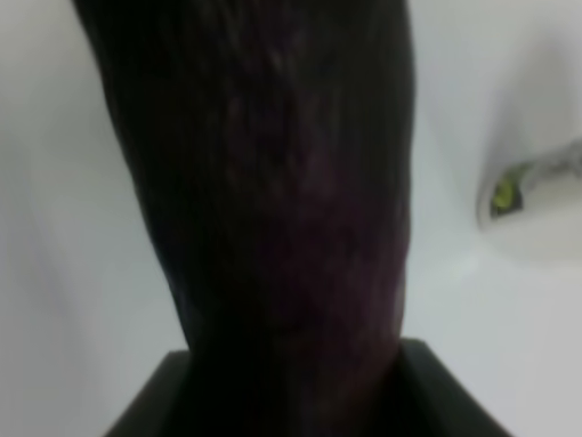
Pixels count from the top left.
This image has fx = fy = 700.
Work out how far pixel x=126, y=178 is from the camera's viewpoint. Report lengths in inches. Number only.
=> 12.5
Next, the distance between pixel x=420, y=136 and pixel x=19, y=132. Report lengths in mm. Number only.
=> 193
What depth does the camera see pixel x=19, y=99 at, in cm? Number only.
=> 30.9
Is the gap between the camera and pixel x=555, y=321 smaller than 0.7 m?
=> Yep
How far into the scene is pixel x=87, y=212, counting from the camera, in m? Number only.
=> 0.309
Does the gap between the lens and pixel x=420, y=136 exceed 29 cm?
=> Yep
